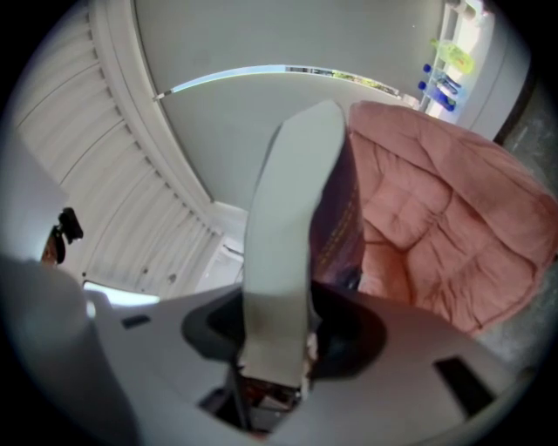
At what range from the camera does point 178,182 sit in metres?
1.477

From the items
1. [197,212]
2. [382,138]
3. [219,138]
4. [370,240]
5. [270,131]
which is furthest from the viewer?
[197,212]

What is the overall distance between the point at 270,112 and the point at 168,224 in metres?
2.115

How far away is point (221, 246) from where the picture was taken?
2936 mm

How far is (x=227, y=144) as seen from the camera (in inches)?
40.73

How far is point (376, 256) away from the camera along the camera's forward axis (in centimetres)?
46.0

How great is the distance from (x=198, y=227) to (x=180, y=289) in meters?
1.435

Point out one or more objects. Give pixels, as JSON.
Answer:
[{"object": "book", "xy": [292, 218]}]

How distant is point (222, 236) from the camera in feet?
9.674

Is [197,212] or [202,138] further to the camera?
[197,212]

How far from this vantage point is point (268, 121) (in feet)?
2.508

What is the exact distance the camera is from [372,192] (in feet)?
1.675

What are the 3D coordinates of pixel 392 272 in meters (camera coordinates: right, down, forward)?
(0.410, 0.193, 0.378)

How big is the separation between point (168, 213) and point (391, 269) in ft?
8.215

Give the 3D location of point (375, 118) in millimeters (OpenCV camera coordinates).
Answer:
(325, -352, 328)

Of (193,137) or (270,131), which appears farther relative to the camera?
(193,137)

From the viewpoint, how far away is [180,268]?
2139 millimetres

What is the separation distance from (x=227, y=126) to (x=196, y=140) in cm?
48.0
